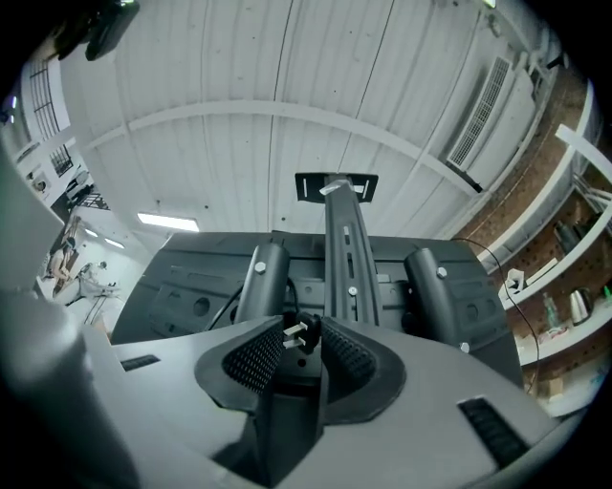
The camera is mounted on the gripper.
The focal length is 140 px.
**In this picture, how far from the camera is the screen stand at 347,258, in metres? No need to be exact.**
Approx. 0.22 m.

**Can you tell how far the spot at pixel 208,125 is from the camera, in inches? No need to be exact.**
Approx. 40 in.

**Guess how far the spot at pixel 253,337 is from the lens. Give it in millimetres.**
Approx. 69 mm.

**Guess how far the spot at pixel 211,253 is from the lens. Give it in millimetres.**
Approx. 382 mm.

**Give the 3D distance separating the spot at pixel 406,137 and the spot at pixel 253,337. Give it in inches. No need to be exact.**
Approx. 70 in.

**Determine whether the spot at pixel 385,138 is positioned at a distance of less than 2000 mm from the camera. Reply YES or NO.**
YES.

